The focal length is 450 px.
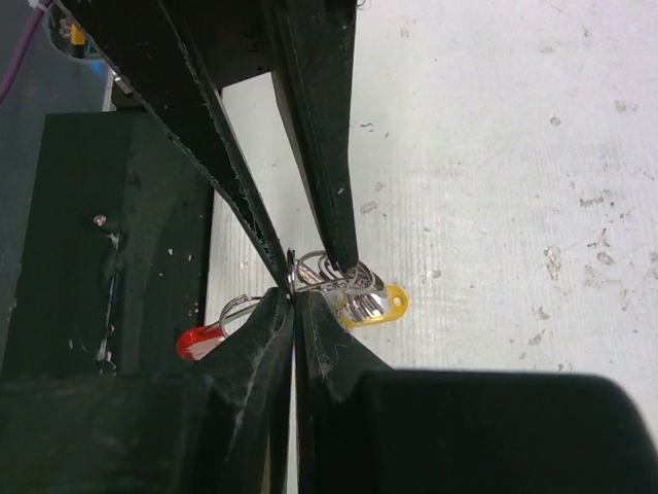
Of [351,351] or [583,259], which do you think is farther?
[583,259]

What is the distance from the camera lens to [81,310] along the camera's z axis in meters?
0.293

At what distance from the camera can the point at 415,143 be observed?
1.043 feet

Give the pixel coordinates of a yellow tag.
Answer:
(380, 306)

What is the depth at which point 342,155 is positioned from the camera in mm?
122

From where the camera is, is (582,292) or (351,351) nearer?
(351,351)

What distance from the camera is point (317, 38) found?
0.103 meters

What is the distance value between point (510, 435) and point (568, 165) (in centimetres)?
32.3

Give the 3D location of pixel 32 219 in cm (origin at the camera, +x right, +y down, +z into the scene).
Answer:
(-21.6, -2.0, 31.1)

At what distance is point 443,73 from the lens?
33.1 cm

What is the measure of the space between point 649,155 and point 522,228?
4.00 inches

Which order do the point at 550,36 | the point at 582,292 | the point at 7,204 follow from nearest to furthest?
the point at 582,292
the point at 7,204
the point at 550,36

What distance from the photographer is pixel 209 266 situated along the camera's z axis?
30.2 centimetres

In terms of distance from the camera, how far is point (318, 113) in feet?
0.372

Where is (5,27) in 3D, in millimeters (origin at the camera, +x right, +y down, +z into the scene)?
(-271, -184, 353)

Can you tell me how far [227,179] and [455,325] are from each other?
209 millimetres

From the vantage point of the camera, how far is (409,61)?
334 mm

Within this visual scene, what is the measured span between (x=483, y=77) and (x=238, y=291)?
0.764 ft
